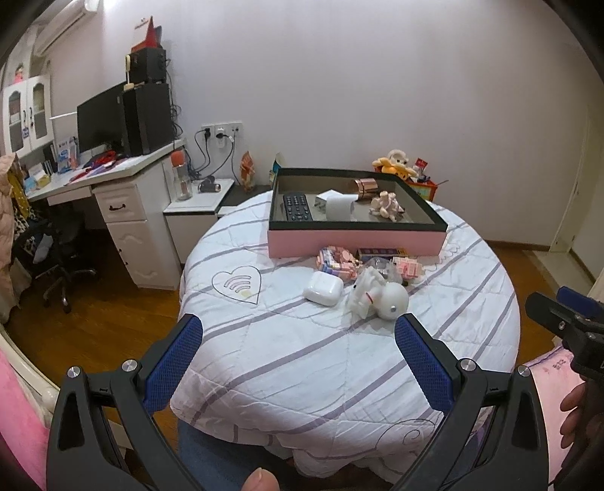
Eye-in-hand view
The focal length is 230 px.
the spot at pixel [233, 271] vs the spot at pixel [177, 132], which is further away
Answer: spot at pixel [177, 132]
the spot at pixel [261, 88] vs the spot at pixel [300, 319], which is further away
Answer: spot at pixel [261, 88]
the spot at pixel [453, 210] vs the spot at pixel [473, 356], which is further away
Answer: spot at pixel [453, 210]
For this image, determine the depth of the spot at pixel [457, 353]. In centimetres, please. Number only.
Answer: 19.8
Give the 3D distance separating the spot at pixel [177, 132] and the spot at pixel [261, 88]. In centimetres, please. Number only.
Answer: 56.8
